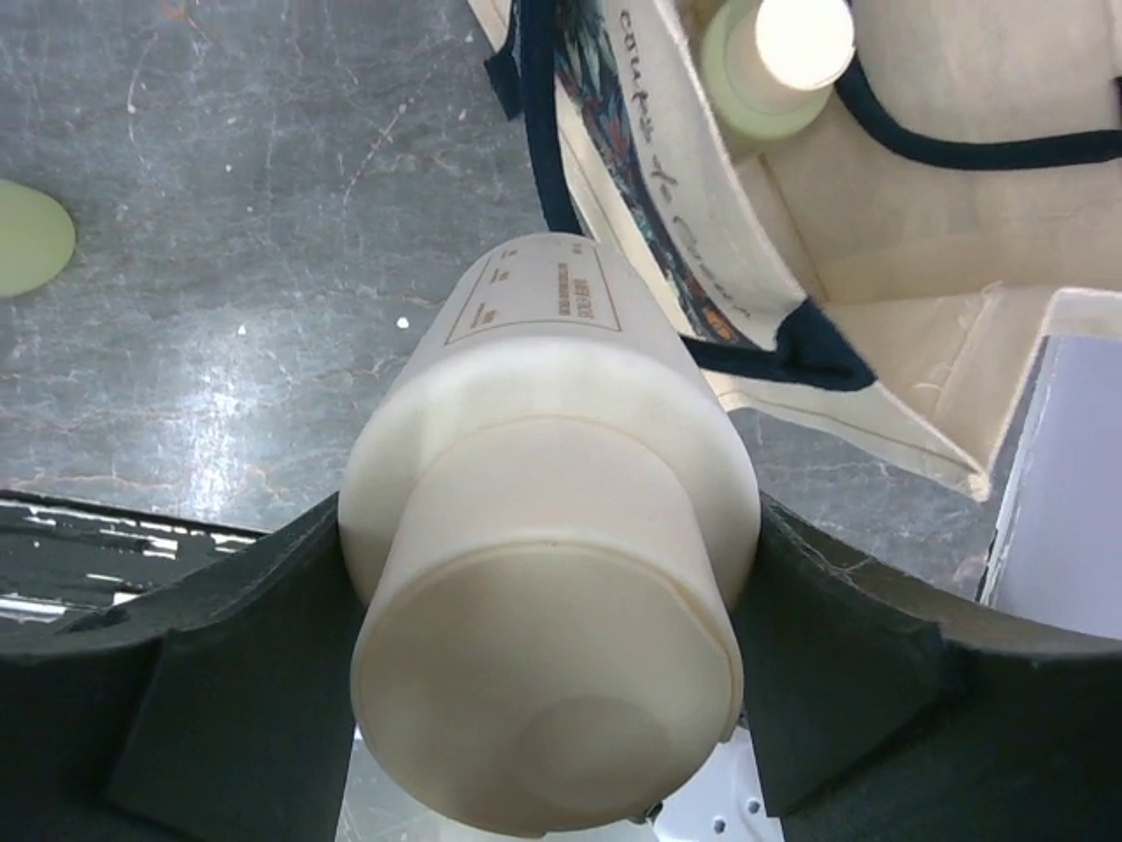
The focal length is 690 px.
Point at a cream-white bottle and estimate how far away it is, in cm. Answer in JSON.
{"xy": [535, 351], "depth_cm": 10.6}
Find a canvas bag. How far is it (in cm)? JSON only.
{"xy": [912, 246], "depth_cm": 36.0}
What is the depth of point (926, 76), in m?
0.319
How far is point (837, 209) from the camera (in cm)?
40.2
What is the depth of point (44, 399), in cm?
40.8
